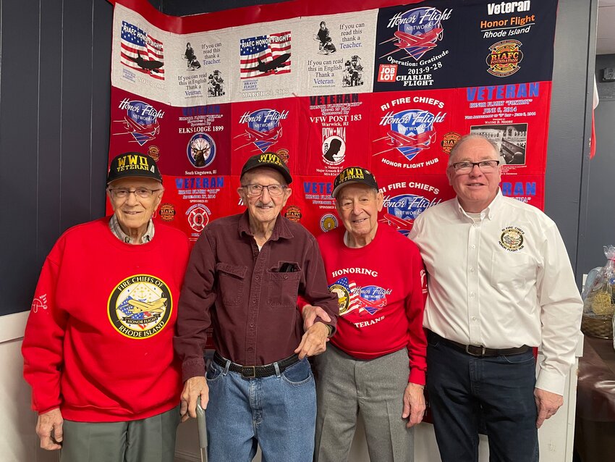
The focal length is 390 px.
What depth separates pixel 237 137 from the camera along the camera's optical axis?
2381mm

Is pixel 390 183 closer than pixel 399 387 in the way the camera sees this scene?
No

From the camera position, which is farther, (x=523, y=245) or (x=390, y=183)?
(x=390, y=183)

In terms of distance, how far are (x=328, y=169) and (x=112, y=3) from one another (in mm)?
1518

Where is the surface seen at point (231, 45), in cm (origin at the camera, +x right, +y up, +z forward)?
(-46, 112, 238)

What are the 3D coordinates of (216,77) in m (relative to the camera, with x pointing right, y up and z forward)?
(-0.56, 0.94, 2.43)

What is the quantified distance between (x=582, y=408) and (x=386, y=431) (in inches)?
51.5

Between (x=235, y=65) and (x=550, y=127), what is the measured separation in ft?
5.72

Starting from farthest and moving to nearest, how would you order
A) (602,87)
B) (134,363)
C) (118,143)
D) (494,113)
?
(602,87)
(118,143)
(494,113)
(134,363)

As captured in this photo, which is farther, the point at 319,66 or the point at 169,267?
the point at 319,66

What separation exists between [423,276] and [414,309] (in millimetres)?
255

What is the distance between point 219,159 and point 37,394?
150 centimetres

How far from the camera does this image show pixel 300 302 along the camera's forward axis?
5.32ft

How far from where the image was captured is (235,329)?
59.3 inches

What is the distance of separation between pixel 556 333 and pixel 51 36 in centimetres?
266

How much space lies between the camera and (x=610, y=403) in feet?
6.81

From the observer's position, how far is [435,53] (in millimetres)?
2002

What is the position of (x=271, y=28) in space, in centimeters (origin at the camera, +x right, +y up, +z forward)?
(-21, 117, 229)

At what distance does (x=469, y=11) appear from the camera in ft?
6.39

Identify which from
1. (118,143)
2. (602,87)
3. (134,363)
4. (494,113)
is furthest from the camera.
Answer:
(602,87)

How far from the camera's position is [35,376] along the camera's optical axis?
1427 millimetres

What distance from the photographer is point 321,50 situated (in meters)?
2.19

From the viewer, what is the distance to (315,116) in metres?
2.22
